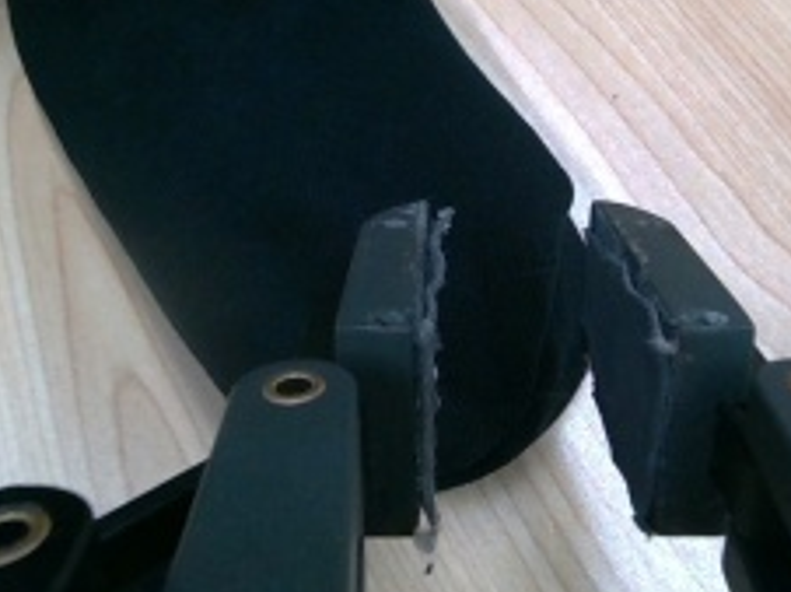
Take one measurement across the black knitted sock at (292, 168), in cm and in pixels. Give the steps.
Real size ≈ 8.6 cm
Endpoints: (147, 278), (457, 45)
Apparent size = sqrt((457 - 147)^2 + (278 - 45)^2) = 388 px
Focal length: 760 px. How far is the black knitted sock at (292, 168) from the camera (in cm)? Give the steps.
Distance = focal length * real size / apparent size = 760 * 8.6 / 388 = 16.8 cm
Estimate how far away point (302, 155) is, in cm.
16.7
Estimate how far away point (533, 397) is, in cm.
12.5
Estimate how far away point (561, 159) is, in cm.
16.7
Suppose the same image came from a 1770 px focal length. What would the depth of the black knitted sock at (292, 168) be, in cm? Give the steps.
Distance = focal length * real size / apparent size = 1770 * 8.6 / 388 = 39.2 cm
